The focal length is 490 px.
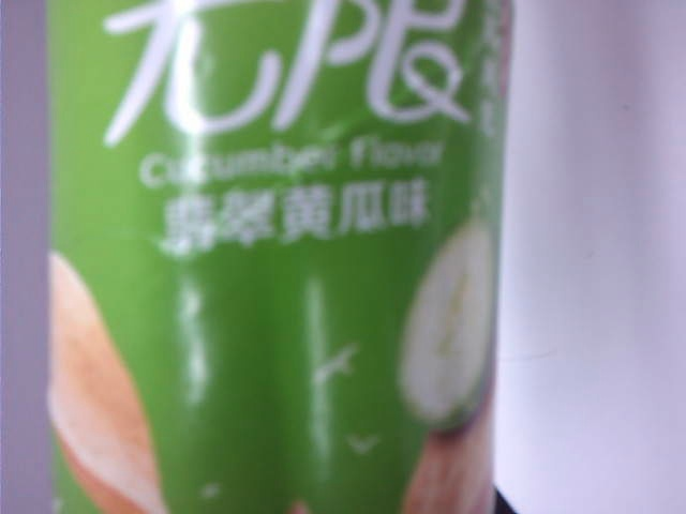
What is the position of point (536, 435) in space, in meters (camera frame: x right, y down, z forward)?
(0.096, 0.093, 0.256)

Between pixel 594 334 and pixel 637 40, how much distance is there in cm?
14.1

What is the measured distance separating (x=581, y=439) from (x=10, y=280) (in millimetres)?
554

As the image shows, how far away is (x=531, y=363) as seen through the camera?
0.845ft

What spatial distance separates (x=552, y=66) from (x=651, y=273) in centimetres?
11.4

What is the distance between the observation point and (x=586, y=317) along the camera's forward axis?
242 mm

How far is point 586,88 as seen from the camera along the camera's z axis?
0.241m

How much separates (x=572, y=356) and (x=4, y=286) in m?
0.550

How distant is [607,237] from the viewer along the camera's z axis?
0.775 ft

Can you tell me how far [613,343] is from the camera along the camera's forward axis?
0.235 meters

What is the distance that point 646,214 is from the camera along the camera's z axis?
0.226 metres

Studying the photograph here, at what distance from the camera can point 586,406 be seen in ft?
0.793

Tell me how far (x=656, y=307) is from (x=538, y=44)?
144 mm

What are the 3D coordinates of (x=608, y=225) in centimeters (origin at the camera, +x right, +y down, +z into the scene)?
(12.3, -1.6, 23.6)

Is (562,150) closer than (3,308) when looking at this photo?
Yes

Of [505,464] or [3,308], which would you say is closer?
[505,464]

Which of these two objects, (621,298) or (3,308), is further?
(3,308)

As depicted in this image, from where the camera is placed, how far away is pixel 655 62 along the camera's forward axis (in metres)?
0.223

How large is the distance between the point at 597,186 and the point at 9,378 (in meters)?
0.581

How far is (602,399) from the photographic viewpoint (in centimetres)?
23.8

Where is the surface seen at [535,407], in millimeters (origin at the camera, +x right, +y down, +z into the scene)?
(96, 78, 256)
